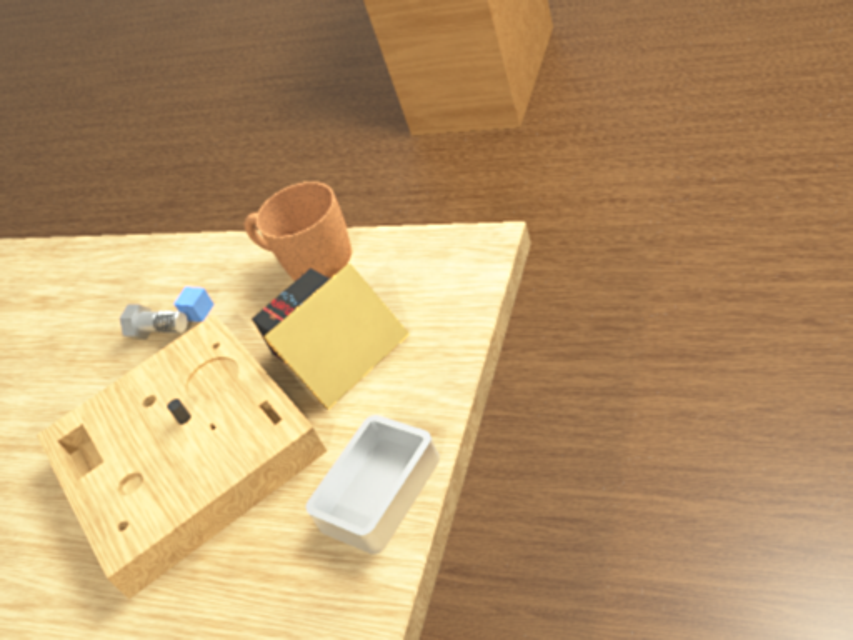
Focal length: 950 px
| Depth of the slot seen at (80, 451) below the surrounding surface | 0.021 m |
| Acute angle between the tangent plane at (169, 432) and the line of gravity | 89 deg |
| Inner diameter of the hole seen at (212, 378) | 0.049 m |
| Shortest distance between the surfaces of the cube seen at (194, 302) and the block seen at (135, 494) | 0.042 m |
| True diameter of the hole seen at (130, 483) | 0.022 m |
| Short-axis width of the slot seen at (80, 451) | 0.025 m |
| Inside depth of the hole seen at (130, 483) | 0.006 m |
